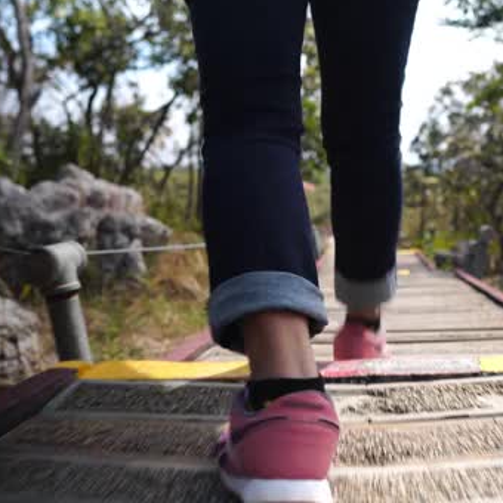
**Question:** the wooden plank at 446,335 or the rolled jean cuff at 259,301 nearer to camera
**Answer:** The rolled jean cuff

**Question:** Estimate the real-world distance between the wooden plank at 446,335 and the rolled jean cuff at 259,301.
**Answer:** 1.411 meters

